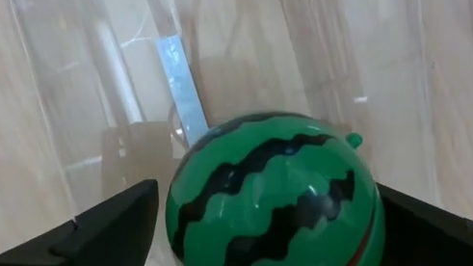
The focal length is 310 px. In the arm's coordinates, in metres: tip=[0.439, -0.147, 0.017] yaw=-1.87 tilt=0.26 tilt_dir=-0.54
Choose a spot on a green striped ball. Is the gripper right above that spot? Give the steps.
Green striped ball: at (272, 220)
Spot straight below the gripper: (259, 196)
Offset right in the picture ≈ -0.003 m
Offset up in the picture ≈ 0.005 m (as if seen from straight overhead; perspective puts the point's pixel below the landing spot)
Picture right, in the arm's axes = (cos(yaw), sin(yaw)) = (cos(-1.87), sin(-1.87)) = (-0.295, -0.956)
Picture up, in the arm's axes = (-sin(yaw), cos(yaw)) = (0.956, -0.295)
Move = offset right × picture right + offset up × picture up = -0.003 × (-0.295, -0.956) + 0.005 × (0.956, -0.295) = (0.006, 0.001) m
New position = tip + move = (0.439, -0.147) + (0.006, 0.001) = (0.445, -0.146) m
Distance to move = √(0.006² + 0.001²) = 0.006 m
Lined up (within 0.02 m)? 0.006 < 0.02, so yes
